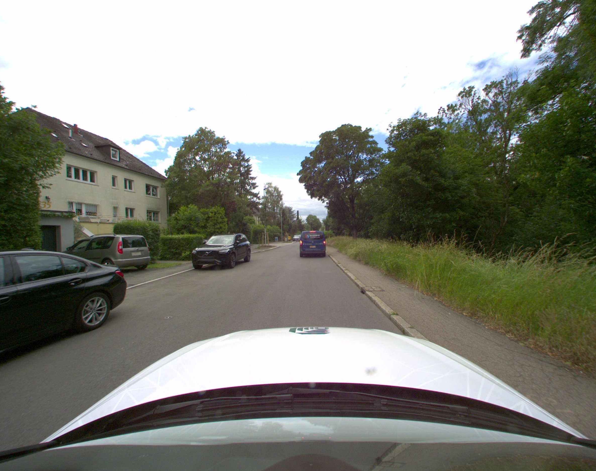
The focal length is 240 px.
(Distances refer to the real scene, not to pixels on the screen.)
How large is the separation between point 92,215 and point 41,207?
56.9 ft

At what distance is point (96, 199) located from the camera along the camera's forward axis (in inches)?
874

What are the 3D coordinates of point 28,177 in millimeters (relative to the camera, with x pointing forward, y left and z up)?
(9260, 9885, 2092)

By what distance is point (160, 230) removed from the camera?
14620 mm

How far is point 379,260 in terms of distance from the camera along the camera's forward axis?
33.4ft

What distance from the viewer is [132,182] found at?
26.1 meters

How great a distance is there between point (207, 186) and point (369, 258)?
64.0 feet

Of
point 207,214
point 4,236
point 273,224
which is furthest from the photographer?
point 273,224

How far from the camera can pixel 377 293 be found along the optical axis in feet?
19.3

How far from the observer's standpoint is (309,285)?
733 centimetres

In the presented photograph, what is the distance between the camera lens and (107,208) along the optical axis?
23.1 m

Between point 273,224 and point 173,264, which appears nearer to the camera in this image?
point 173,264

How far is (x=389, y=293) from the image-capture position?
5771 mm

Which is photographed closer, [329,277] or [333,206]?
[329,277]

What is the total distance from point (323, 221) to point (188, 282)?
71029mm

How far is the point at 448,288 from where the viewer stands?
16.3 ft

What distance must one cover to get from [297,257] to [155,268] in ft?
28.1

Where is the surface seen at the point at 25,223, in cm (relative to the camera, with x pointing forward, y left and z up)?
(876, 943, 39)

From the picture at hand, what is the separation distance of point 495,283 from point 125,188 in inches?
1194

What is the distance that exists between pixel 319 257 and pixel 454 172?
10905 mm

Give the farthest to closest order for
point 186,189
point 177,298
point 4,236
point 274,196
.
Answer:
point 274,196 → point 186,189 → point 4,236 → point 177,298

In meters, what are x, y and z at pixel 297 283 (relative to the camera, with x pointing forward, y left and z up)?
(7.77, -0.01, -1.51)

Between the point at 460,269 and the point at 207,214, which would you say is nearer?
the point at 460,269
